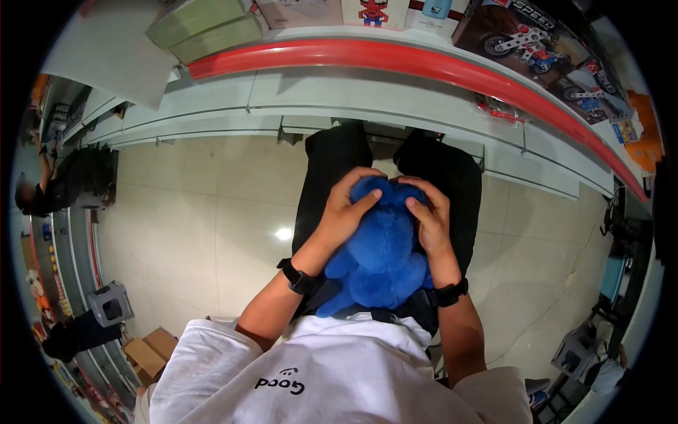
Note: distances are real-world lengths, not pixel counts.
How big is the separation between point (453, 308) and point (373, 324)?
0.14 m

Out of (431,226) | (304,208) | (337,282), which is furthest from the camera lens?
(304,208)

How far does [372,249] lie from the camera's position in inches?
12.50

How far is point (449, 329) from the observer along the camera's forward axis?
310 millimetres

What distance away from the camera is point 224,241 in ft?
3.54

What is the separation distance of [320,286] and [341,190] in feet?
0.55

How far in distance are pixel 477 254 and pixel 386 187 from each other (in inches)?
37.51

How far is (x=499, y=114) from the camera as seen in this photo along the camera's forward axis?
17.39 inches

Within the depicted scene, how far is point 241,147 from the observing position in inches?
40.18

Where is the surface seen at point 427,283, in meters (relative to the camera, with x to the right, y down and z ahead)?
(0.165, 0.135, 0.369)

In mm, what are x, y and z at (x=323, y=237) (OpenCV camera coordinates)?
(-24, 38, 324)

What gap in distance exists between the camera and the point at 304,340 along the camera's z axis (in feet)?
1.07

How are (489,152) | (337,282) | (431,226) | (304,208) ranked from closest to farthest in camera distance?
(431,226)
(337,282)
(304,208)
(489,152)

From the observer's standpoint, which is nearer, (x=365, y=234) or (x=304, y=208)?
(x=365, y=234)

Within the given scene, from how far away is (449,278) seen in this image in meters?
0.32

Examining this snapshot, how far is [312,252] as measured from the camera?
1.072 feet

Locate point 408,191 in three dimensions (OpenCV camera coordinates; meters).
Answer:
(0.102, -0.029, 0.312)

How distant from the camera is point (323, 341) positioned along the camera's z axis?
0.32 meters

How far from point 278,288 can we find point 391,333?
20.7cm

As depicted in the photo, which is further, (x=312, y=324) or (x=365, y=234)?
(x=312, y=324)

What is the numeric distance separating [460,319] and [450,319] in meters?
0.02

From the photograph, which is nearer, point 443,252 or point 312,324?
point 443,252

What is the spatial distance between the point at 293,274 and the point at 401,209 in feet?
0.64
